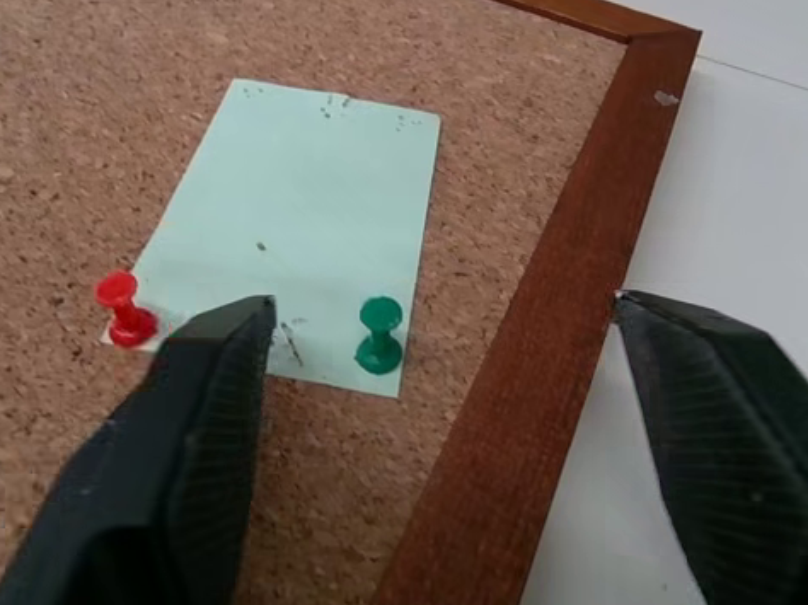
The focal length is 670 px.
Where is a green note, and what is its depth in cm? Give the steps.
Position in the image: (288, 232)
Edge pixels: (168, 208), (421, 257)
Size in the image = sqrt((421 - 168)**2 + (257 - 208)**2) = 258 px
Real size ~ 5.0 cm
Distance = focal length * real size / size in the image = 670 * 5.0 / 258 = 13.0 cm
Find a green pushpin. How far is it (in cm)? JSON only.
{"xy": [382, 333], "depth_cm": 10.6}
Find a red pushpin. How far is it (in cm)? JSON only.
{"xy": [123, 309], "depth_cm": 10.6}
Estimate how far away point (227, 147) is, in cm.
14.4
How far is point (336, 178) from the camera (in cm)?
14.1
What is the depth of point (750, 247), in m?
0.16
